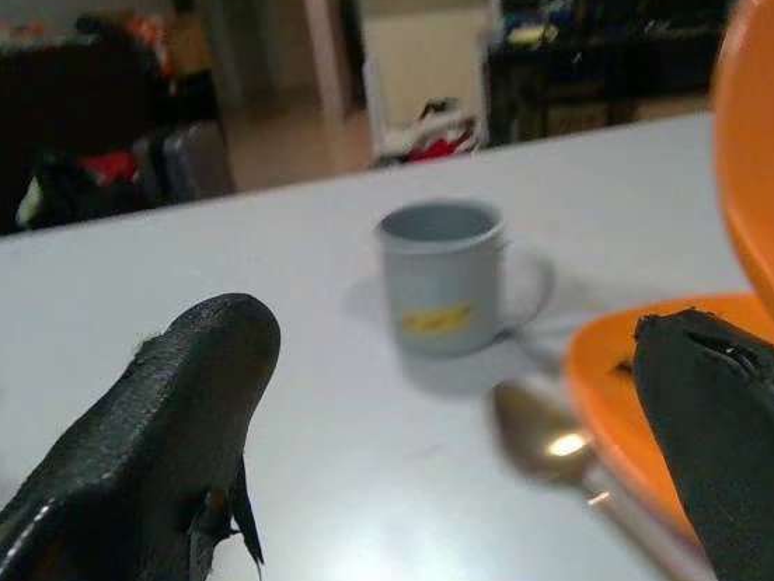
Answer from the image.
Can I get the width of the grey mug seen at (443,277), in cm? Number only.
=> 7.4
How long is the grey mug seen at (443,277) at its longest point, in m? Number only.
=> 0.106
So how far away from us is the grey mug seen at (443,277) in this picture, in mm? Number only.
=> 337
